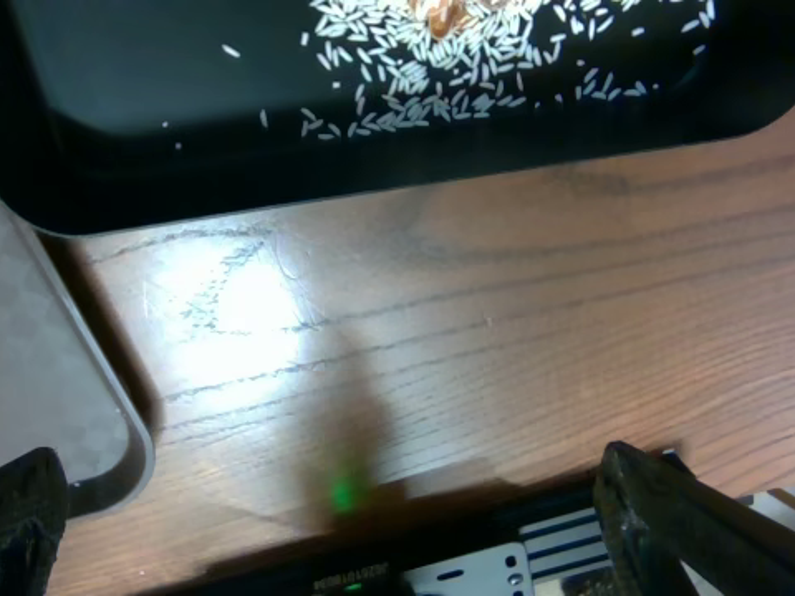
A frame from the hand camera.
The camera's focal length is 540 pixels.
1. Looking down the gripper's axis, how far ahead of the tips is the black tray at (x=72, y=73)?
Roughly 13.3 cm
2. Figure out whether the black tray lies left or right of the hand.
Left
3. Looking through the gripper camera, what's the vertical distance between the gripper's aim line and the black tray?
Up: 6.4 cm
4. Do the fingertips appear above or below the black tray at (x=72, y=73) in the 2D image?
Below
